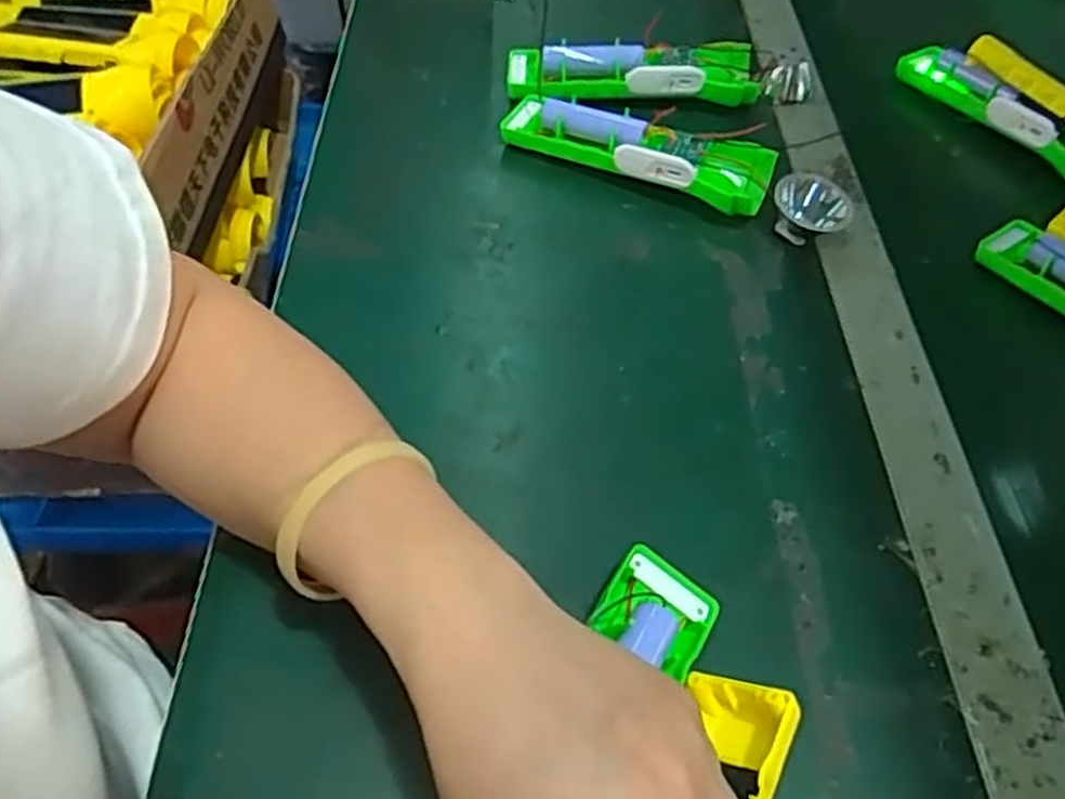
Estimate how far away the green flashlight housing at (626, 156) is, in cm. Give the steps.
Endpoints: (499, 124), (772, 185)
Actual size ≈ 16.9 cm
Size in pixels = √((772 - 499)² + (185 - 124)²) = 280 px
Focal length ≈ 850 px
Depth = focal length · actual size / size in pixels = 850 · 16.9 / 280 = 51.3 cm
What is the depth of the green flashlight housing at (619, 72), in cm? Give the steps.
Endpoints: (505, 76), (759, 79)
Actual size ≈ 16.9 cm
Size in pixels = √((759 - 505)² + (79 - 76)²) = 254 px
Depth = focal length · actual size / size in pixels = 850 · 16.9 / 254 = 56.6 cm
